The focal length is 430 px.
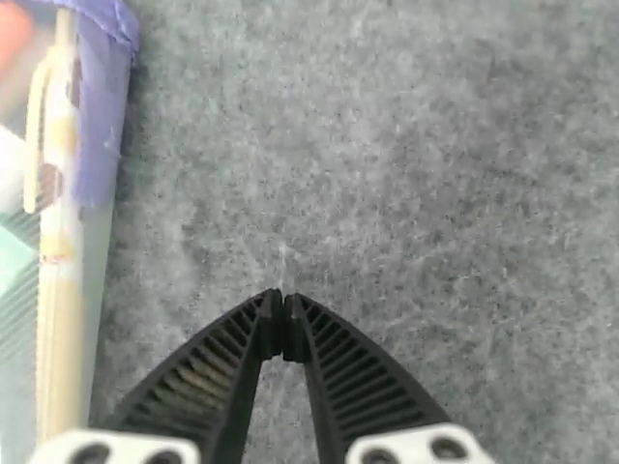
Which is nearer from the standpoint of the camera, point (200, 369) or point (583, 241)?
point (200, 369)

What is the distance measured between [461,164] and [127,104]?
0.110m

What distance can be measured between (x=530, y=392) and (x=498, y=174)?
0.068m

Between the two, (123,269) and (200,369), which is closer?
(200,369)

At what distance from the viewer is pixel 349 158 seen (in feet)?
0.461

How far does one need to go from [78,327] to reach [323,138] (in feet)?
0.300

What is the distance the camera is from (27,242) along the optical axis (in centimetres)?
13.4

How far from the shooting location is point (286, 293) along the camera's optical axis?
5.31 inches

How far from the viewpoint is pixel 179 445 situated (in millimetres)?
72

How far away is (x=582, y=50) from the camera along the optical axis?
5.81 inches

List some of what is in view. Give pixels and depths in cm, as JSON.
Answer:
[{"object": "pencil", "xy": [59, 243], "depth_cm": 12.0}]

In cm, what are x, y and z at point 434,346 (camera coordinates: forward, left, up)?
(13.3, -3.5, -3.5)

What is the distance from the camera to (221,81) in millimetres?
143

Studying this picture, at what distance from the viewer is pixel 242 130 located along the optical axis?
0.463 feet

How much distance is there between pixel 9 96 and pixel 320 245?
0.107m

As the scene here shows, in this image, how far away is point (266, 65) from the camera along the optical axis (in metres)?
0.144

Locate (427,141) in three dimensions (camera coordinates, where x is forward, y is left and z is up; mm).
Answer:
(141, -35, 29)
